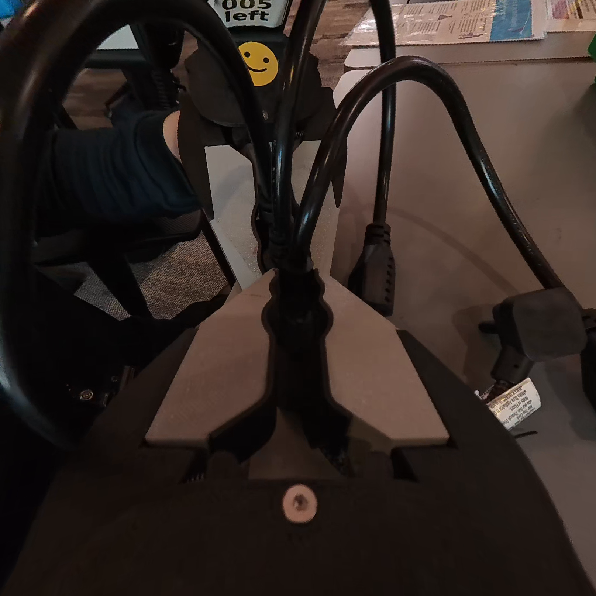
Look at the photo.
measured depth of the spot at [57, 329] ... 10.9 in
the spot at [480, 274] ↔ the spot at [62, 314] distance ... 14.6 in
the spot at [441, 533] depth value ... 1.8 in
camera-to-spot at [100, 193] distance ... 11.9 in
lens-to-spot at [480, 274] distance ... 8.3 in
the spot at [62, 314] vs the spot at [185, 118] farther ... the spot at [62, 314]
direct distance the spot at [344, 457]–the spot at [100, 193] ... 13.0 in
